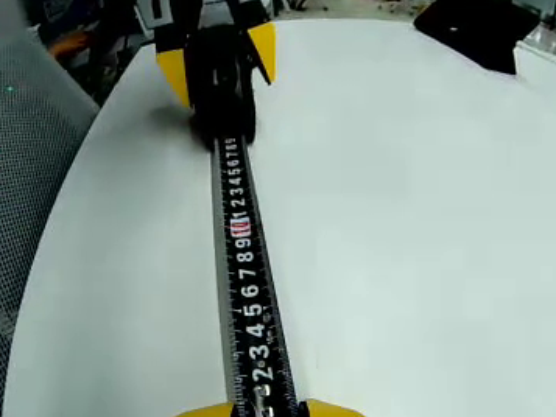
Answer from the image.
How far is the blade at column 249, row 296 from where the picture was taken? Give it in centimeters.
Approximately 14.6 cm.

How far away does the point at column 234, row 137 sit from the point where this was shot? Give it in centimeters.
Estimated at 23.6 cm.

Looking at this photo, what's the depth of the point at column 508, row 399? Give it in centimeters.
10.9 cm or so.

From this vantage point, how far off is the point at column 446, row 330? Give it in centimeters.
It's roughly 13.9 cm from the lens.

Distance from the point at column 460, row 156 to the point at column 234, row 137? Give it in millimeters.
My estimate is 175 mm.

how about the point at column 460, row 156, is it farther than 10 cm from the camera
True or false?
True

